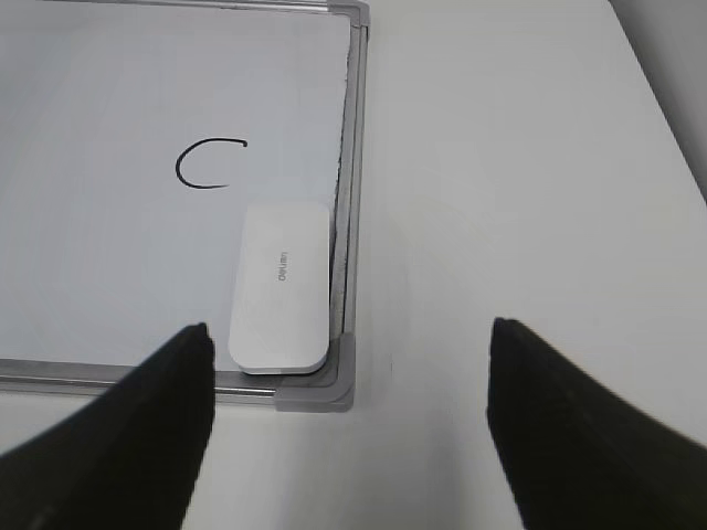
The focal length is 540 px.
the eraser near <281, 287> depth estimate ... 16in
measured depth of pixel <527, 228> ... 18in
camera depth of pixel <681, 394> ... 14in
range to pixel <526, 89> ... 22in
